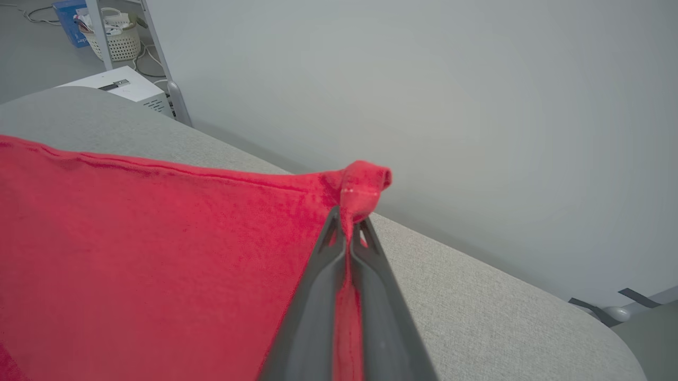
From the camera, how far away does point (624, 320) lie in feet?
1.49

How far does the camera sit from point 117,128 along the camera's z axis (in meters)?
0.41

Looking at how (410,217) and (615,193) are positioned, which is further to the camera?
(410,217)

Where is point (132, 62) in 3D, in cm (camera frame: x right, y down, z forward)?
(-103.8, -64.8, 127.7)

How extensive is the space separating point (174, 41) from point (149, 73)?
2.686 feet

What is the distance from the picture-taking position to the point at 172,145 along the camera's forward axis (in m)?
0.41

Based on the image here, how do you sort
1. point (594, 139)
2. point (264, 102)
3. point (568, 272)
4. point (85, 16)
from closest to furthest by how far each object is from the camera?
point (594, 139)
point (568, 272)
point (264, 102)
point (85, 16)

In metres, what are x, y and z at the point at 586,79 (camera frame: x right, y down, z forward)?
(0.293, -0.131, 0.293)

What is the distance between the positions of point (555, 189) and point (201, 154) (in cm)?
54.6

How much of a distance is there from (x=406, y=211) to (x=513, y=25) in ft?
1.23

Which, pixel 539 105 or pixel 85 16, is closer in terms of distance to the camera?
pixel 539 105

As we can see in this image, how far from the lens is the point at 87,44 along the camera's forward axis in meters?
1.40

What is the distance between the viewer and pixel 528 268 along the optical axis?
1.648ft

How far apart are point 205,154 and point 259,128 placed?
11.20 inches

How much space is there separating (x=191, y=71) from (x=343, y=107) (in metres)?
0.46

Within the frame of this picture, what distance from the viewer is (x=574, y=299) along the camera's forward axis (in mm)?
493

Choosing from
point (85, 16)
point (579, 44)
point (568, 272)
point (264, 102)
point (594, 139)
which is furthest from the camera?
point (85, 16)

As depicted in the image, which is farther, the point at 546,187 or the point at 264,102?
the point at 264,102

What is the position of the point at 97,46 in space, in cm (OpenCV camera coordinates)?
(-121.0, -72.3, 125.0)

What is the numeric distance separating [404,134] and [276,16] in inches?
11.97

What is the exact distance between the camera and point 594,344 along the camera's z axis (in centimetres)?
30.0

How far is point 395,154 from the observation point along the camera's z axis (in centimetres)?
49.9

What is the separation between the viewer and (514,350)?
0.27m
